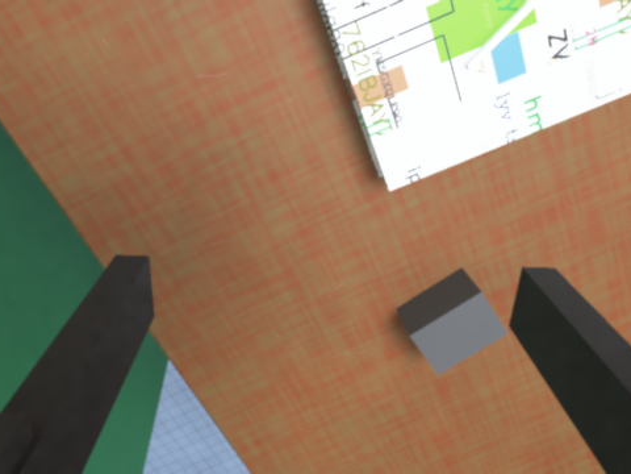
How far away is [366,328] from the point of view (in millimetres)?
331

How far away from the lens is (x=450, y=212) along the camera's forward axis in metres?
0.306

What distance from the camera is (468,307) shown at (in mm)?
297

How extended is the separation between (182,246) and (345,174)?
0.099 m

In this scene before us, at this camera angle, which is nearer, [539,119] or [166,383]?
[539,119]

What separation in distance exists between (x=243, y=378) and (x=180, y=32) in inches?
8.14

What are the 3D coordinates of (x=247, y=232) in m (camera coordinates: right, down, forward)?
(-0.038, -0.003, 0.296)

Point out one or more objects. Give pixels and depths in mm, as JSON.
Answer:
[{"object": "block", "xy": [451, 321], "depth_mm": 300}]

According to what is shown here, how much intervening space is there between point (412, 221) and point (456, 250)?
0.035 m

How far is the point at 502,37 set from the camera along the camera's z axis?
9.58 inches

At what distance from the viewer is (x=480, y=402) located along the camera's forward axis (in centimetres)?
36.6

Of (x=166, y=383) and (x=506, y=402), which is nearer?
(x=506, y=402)

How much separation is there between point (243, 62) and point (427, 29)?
0.089 meters

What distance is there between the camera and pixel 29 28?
24.3cm

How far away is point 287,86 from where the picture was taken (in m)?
0.267

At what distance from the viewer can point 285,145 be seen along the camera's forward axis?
27.9 centimetres

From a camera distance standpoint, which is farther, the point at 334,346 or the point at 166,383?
the point at 166,383

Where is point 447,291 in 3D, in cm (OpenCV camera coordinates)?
(7.7, 3.2, 31.1)
